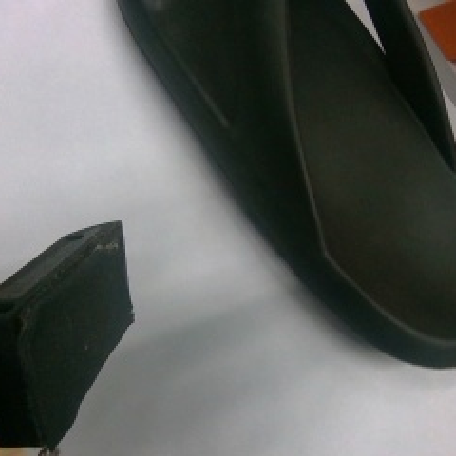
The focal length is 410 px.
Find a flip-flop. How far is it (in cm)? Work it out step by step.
Pixel: (314, 113)
Endpoints: (247, 212), (438, 91)
Apparent size = √((438 − 247)² + (212 − 91)²) = 226 px
Physical size ≈ 10.4 cm
Distance from the camera = focal length × physical size ÷ apparent size = 410 × 10.4 ÷ 226 = 18.9 cm
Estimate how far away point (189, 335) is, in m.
0.165
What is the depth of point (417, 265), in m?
0.168
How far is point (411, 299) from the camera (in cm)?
16.1
